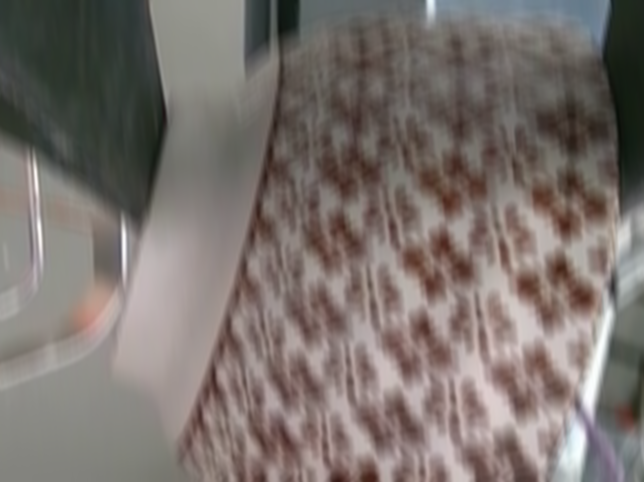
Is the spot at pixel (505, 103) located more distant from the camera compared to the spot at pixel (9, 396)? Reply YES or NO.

NO

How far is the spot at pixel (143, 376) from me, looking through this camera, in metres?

0.139 meters

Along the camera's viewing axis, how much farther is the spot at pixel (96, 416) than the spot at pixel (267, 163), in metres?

0.305 meters

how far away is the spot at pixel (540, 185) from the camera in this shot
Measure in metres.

0.118 meters

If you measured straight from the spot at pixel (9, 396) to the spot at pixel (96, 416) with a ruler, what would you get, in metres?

0.055 meters

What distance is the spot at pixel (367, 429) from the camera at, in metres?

0.118 meters

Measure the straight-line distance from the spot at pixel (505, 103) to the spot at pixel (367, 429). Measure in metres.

0.050 meters

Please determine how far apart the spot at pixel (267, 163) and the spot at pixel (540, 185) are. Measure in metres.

0.039 meters

